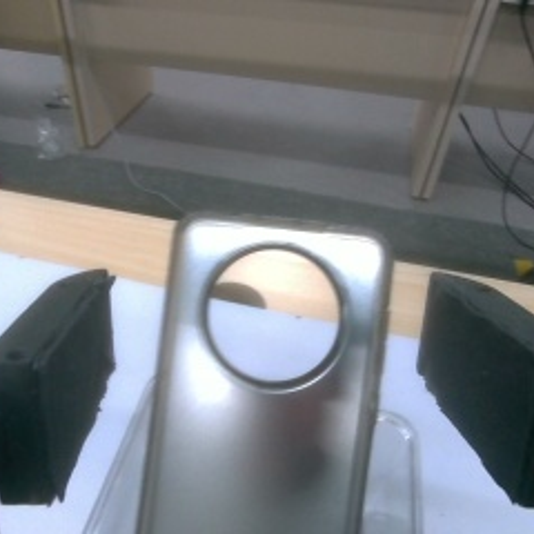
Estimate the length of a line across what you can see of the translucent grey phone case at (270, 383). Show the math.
Real size ≈ 8.0 cm
Edges: (159, 370), (378, 397)
Apparent size = √((378 − 159)² + (397 − 370)²) = 221 px
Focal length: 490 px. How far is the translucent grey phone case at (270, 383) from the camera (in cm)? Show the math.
Depth = focal length × real size / apparent size = 490 × 8.0 / 221 = 17.7 cm
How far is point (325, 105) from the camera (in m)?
2.141
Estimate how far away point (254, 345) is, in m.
0.287
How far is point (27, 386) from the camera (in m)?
0.066
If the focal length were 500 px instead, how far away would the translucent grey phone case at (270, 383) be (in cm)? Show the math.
Depth = focal length × real size / apparent size = 500 × 8.0 / 221 = 18.1 cm
